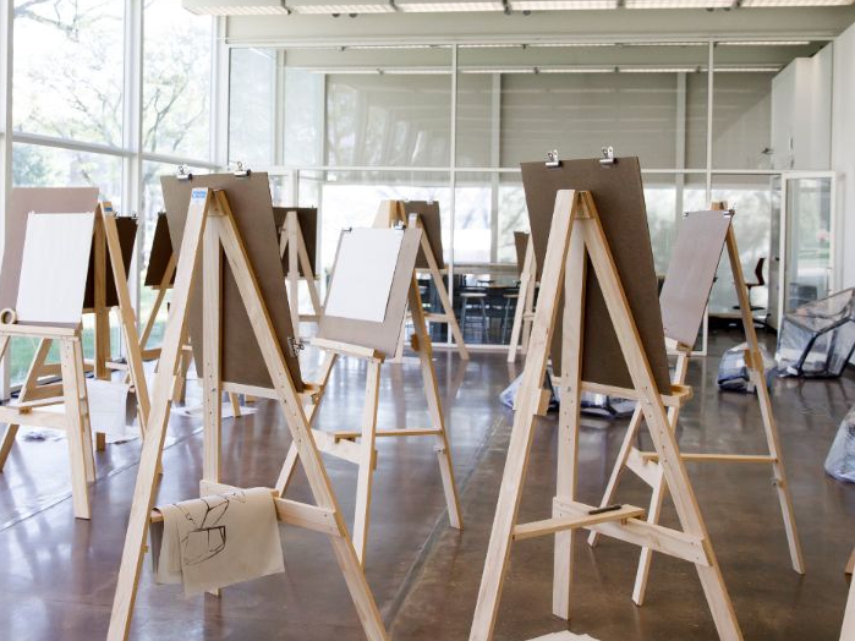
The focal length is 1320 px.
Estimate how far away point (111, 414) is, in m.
5.879
